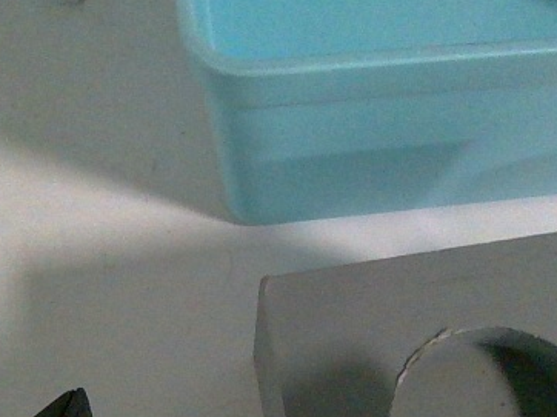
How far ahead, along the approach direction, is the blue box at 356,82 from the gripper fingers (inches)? 2.4in
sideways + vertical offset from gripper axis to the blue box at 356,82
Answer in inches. 0.4in to the right and 1.5in up
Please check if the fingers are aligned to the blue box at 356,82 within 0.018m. No
